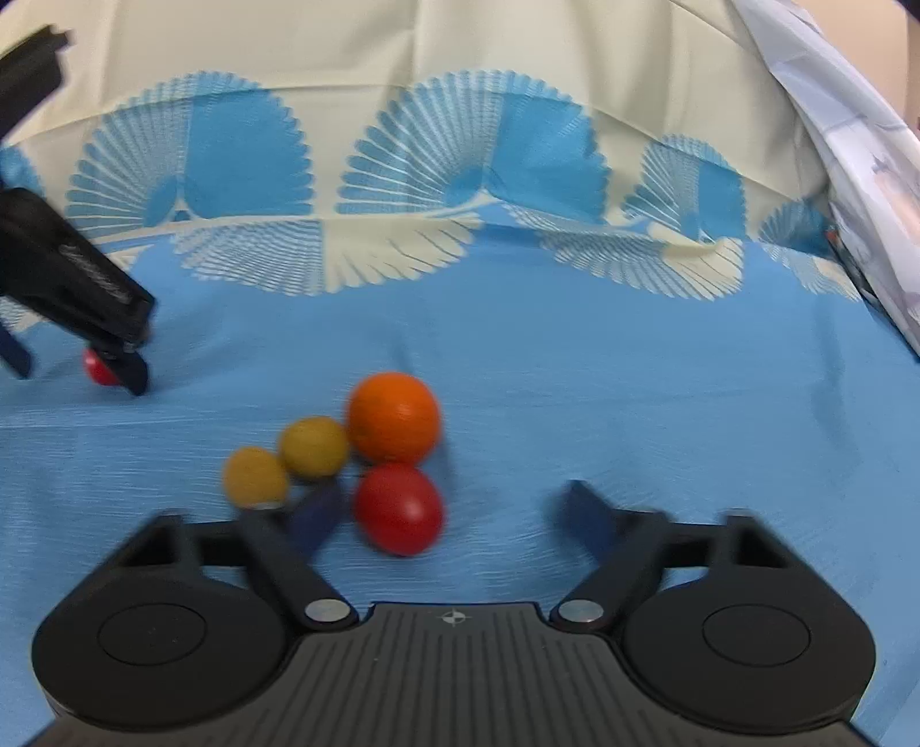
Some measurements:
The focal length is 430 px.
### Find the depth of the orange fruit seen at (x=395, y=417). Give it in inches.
Looks like 5.8 inches.

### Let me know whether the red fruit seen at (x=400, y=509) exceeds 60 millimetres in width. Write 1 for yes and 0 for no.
0

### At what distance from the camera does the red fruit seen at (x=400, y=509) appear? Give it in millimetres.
Around 129 millimetres.

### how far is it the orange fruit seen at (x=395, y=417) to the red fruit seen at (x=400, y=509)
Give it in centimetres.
Straight line: 3.4 centimetres.

